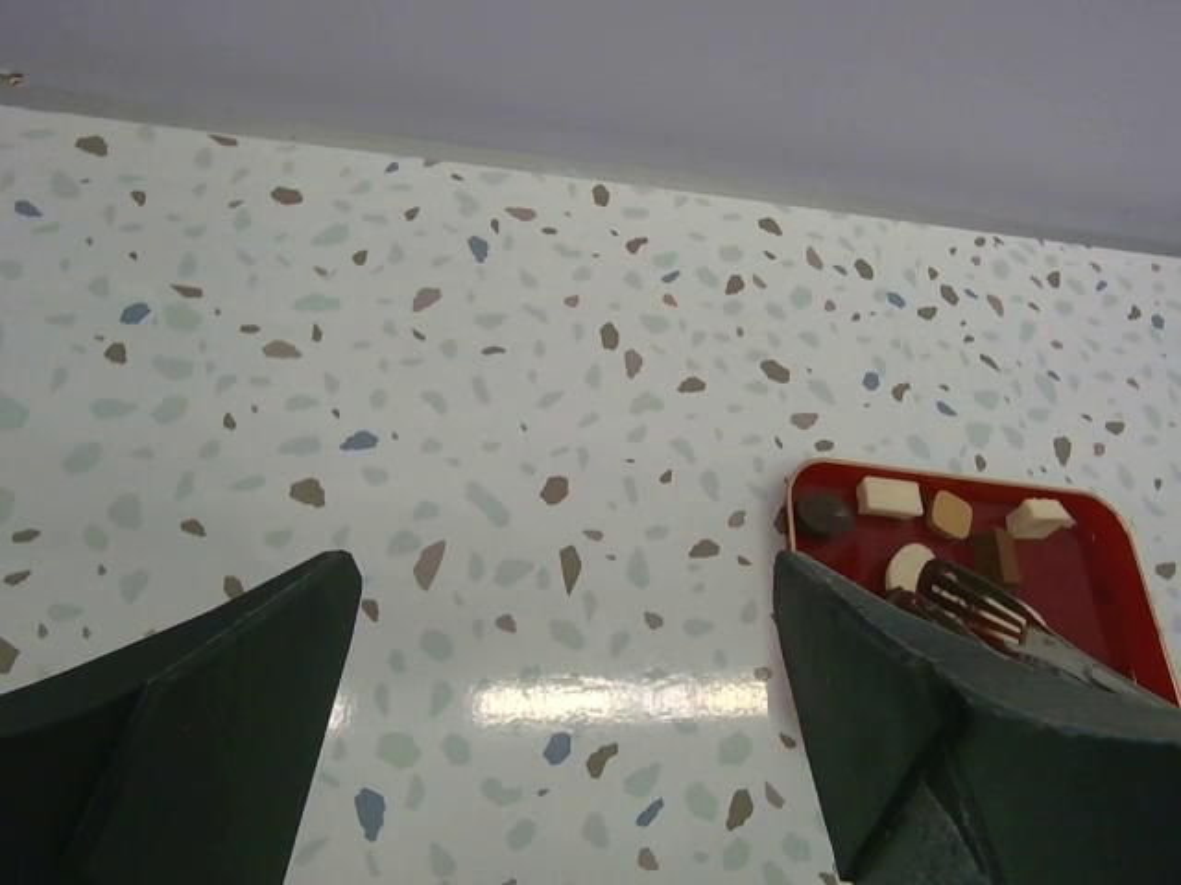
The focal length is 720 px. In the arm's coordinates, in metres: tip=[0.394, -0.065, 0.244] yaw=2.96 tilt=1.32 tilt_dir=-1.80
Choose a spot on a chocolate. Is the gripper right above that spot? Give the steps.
Chocolate: pixel (822, 515)
Going straight down, the gripper lands at: (486, 712)
Offset right in the picture ≈ 0.182 m
Offset up in the picture ≈ 0.109 m
Picture right, in the arm's axes = (cos(yaw), sin(yaw)) = (cos(2.96), sin(2.96)) = (-0.984, 0.181)
Picture up, in the arm's axes = (-sin(yaw), cos(yaw)) = (-0.181, -0.984)
Move = offset right × picture right + offset up × picture up = 0.182 × (-0.984, 0.181) + 0.109 × (-0.181, -0.984) = (-0.199, -0.074) m
New position = tip + move = (0.394, -0.065) + (-0.199, -0.074) = (0.195, -0.139) m
Distance to move = √((-0.199)² + (-0.074)²) = 0.212 m
Lined up (within 0.02 m)? 0.212 ≥ 0.02, so no
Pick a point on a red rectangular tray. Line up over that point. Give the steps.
Red rectangular tray: pixel (1080, 576)
Going straight down, the gripper lands at: (486, 712)
Offset right in the picture ≈ 0.371 m
Offset up in the picture ≈ 0.089 m
Picture right, in the arm's axes = (cos(yaw), sin(yaw)) = (cos(2.96), sin(2.96)) = (-0.984, 0.181)
Picture up, in the arm's axes = (-sin(yaw), cos(yaw)) = (-0.181, -0.984)
Move = offset right × picture right + offset up × picture up = 0.371 × (-0.984, 0.181) + 0.089 × (-0.181, -0.984) = (-0.381, -0.020) m
New position = tip + move = (0.394, -0.065) + (-0.381, -0.020) = (0.013, -0.085) m
Distance to move = √((-0.381)² + (-0.020)²) = 0.382 m
Lined up already (within 0.02 m)? 0.382 ≥ 0.02, so no
